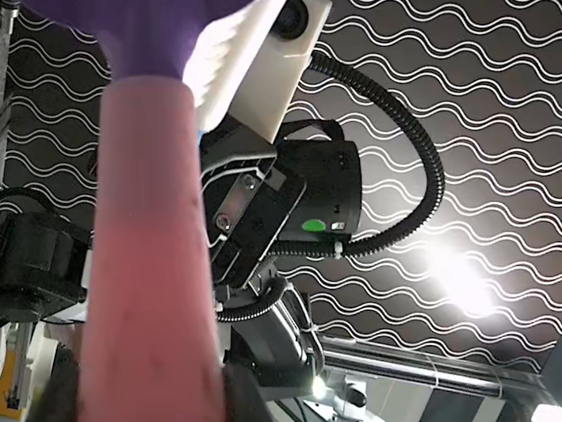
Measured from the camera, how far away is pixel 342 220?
0.351 metres

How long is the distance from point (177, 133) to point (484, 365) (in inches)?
40.88

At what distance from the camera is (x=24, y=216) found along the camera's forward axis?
0.468 m

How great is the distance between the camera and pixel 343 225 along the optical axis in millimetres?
352

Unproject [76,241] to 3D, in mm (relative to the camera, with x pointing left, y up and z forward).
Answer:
(194, -28, 489)

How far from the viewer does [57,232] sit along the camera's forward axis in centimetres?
47.8

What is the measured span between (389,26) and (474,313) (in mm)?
474

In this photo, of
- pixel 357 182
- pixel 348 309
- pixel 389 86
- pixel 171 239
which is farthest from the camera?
pixel 348 309

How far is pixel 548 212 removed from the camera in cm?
91.6

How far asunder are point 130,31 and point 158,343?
1.97 inches

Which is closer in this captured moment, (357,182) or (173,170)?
(173,170)

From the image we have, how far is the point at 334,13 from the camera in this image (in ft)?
2.371

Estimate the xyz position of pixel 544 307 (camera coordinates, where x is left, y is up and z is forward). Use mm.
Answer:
(-399, -128, 1001)

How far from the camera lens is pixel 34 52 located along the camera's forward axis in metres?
0.664

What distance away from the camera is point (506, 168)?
0.870 m

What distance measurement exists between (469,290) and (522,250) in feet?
0.320

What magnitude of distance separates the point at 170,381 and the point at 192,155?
0.033m

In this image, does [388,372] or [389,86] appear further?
[388,372]

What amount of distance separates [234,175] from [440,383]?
2.774ft

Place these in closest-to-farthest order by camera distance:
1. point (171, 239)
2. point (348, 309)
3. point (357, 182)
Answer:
point (171, 239) → point (357, 182) → point (348, 309)

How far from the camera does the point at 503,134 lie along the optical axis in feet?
2.770

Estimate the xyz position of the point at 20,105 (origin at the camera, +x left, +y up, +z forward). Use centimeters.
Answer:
(37.2, 13.8, 69.3)

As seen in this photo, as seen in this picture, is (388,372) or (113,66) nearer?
(113,66)
